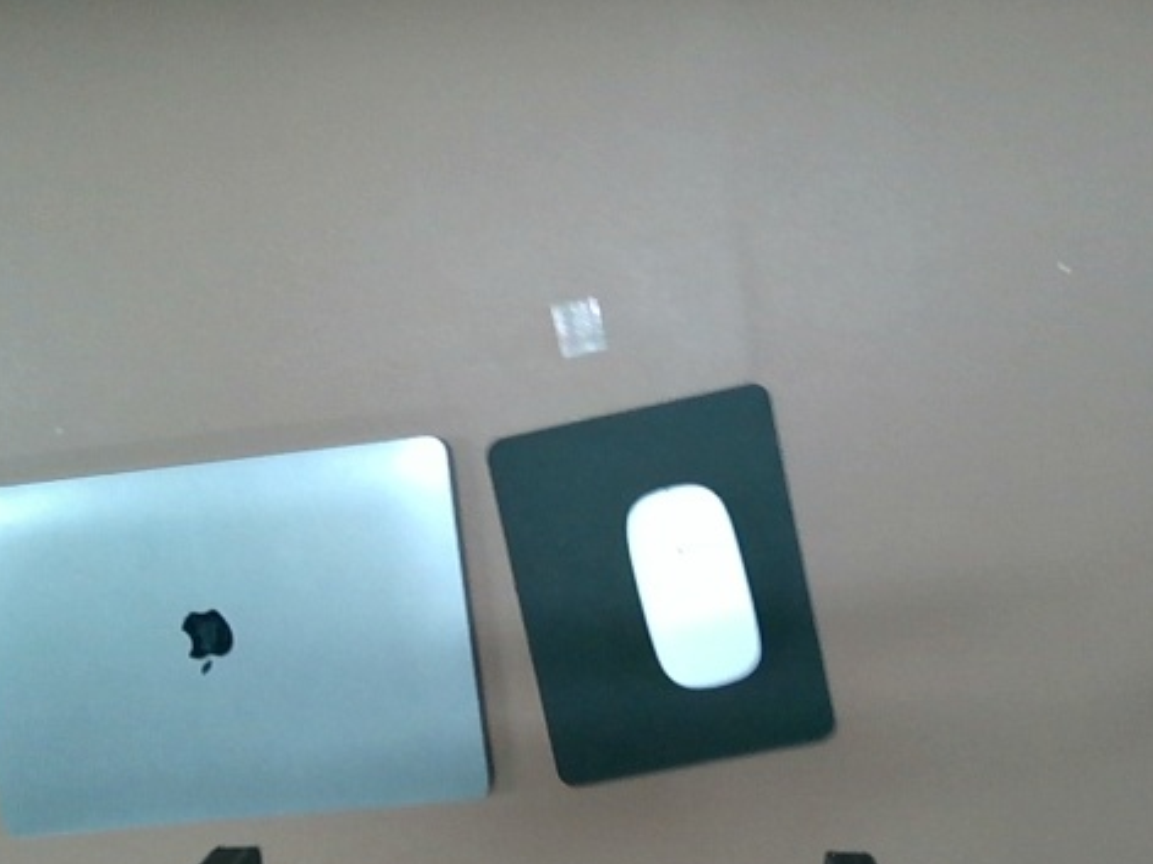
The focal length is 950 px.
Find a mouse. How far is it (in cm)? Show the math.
Position in the image: (696, 588)
Opposite edges: (666, 487), (719, 686)
Apparent size = sqrt((719 - 666)**2 + (686 - 487)**2) = 206 px
Physical size ~ 11.8 cm
Distance = focal length * physical size / apparent size = 950 * 11.8 / 206 = 54.4 cm
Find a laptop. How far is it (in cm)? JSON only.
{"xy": [219, 627], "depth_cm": 55.1}
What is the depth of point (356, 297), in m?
0.54
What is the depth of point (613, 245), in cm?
52.6
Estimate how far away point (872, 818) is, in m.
0.55
